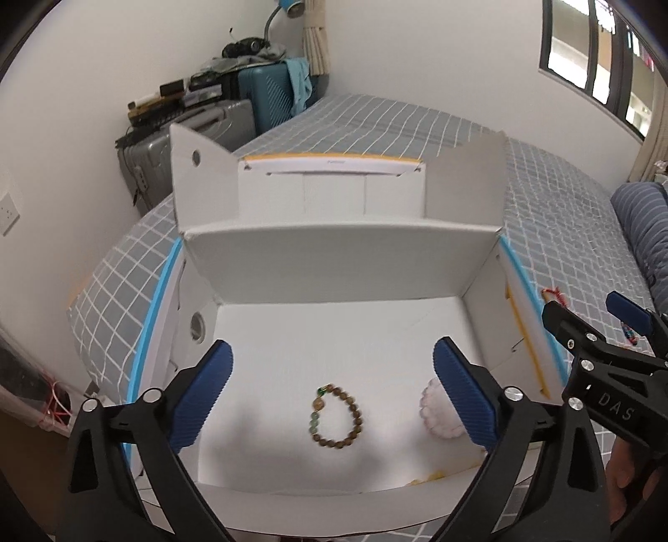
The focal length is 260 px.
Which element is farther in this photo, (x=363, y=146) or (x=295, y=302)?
(x=363, y=146)

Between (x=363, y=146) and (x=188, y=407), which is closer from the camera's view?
(x=188, y=407)

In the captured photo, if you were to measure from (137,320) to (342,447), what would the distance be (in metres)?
0.302

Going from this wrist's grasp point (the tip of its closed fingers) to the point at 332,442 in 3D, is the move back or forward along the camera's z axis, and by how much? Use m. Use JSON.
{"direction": "forward", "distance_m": 0.074}

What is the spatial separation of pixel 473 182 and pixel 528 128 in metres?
0.972

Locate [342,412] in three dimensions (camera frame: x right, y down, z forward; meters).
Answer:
(0.010, 0.135, 0.224)

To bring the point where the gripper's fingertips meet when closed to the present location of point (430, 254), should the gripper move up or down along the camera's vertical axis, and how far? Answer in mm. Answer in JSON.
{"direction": "up", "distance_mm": 55}

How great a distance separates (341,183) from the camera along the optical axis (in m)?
0.426

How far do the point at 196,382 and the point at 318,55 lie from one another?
1213 millimetres

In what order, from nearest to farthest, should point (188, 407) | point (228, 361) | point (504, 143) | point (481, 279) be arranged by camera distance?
1. point (188, 407)
2. point (228, 361)
3. point (504, 143)
4. point (481, 279)

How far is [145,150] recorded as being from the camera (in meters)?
0.464

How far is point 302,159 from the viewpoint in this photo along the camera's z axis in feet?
1.349

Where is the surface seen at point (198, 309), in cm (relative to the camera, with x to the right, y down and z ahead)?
(-14.2, 3.8, 24.6)

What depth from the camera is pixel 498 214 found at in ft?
0.775

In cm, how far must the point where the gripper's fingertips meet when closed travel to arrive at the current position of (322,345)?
15.0

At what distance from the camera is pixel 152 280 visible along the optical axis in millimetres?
316

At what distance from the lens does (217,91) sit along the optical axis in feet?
2.033

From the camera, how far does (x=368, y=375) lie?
251 mm

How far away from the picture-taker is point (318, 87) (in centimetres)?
104.1

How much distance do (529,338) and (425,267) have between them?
138 mm

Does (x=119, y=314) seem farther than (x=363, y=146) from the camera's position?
No

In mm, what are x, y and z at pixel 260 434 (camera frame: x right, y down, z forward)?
(-70, 155, 207)

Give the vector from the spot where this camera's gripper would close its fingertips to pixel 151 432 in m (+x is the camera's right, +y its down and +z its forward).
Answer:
(-0.051, 0.010, -0.082)

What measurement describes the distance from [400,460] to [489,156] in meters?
0.344

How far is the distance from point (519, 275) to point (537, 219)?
479 mm

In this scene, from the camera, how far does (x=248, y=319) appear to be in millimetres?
289

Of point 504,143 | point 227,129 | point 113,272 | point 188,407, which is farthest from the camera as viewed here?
point 227,129
